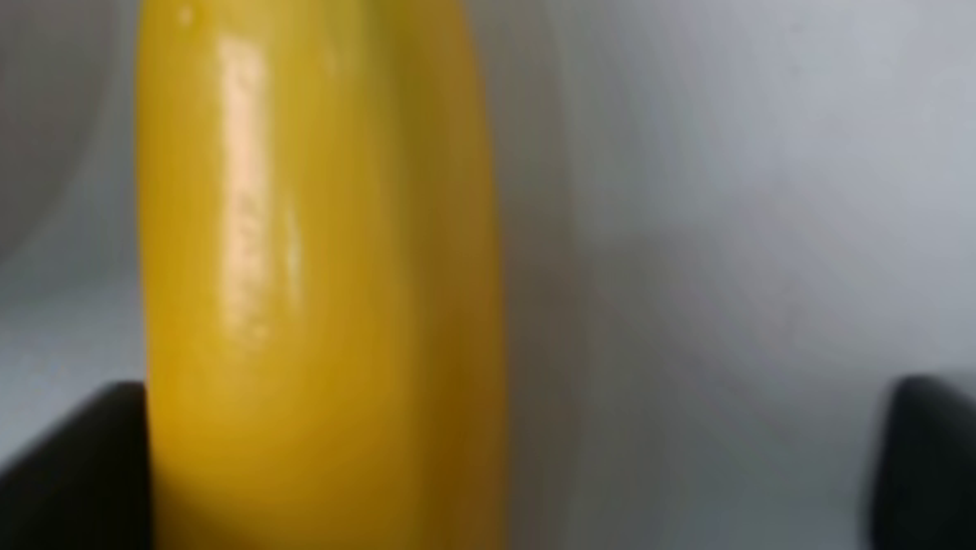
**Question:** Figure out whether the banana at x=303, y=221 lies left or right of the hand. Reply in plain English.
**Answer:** The banana at x=303, y=221? left.

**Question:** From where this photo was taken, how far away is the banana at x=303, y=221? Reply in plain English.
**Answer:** The banana at x=303, y=221 sits about 82 millimeters away.

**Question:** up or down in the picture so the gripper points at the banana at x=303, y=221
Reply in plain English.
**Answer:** Move up in the image.

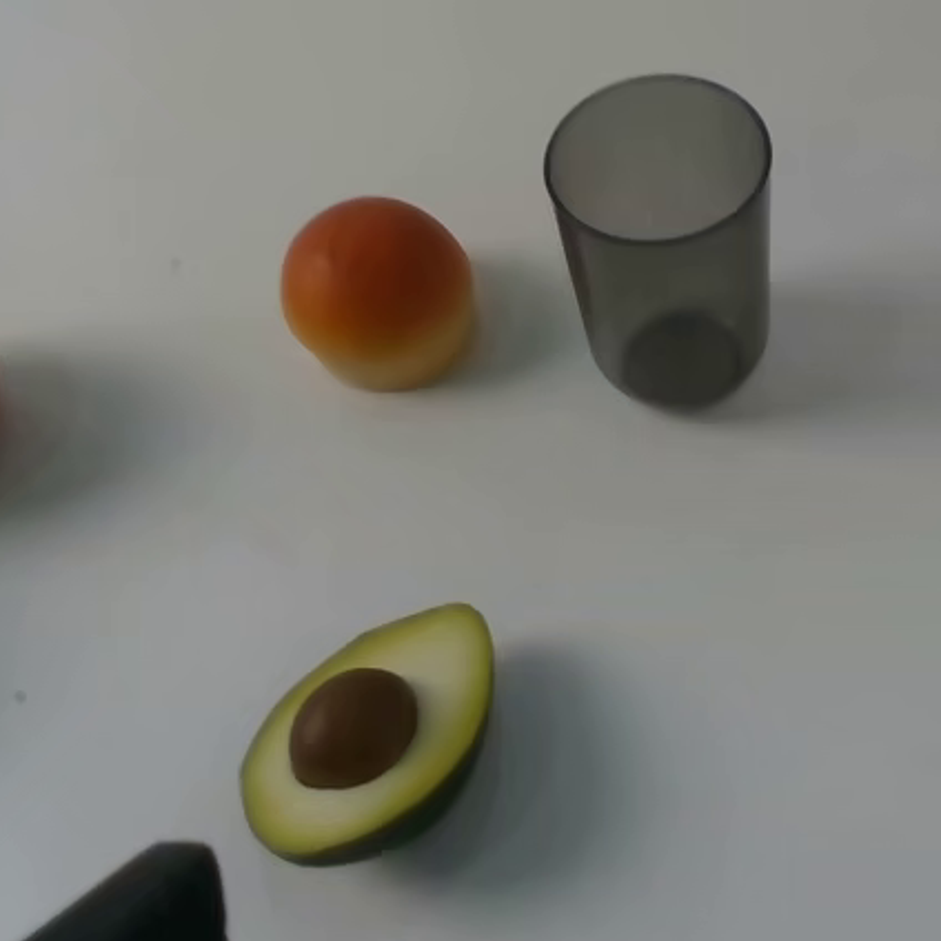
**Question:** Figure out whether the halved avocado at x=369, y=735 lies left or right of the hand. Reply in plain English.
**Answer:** The halved avocado at x=369, y=735? left.

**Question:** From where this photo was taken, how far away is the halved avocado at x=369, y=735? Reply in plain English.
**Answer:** The halved avocado at x=369, y=735 sits about 373 millimeters away.

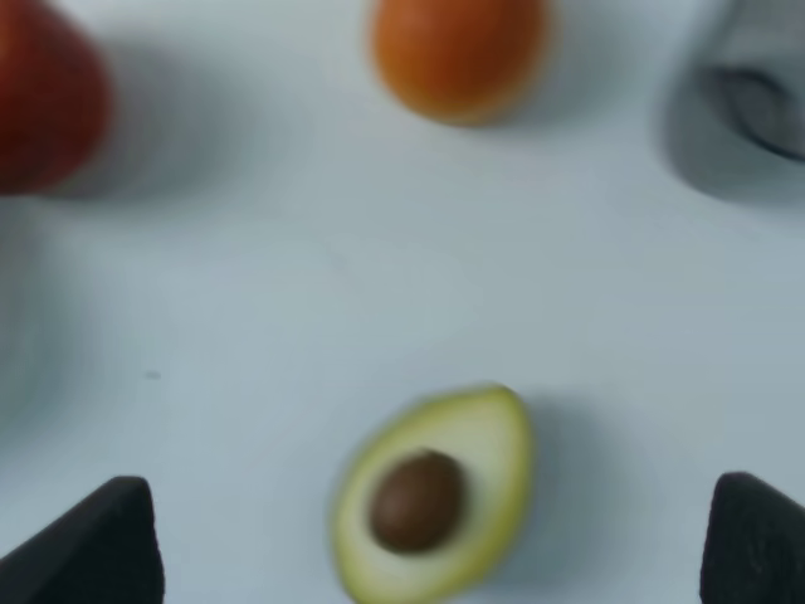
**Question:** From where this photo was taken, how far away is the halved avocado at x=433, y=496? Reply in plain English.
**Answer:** The halved avocado at x=433, y=496 sits about 258 millimeters away.

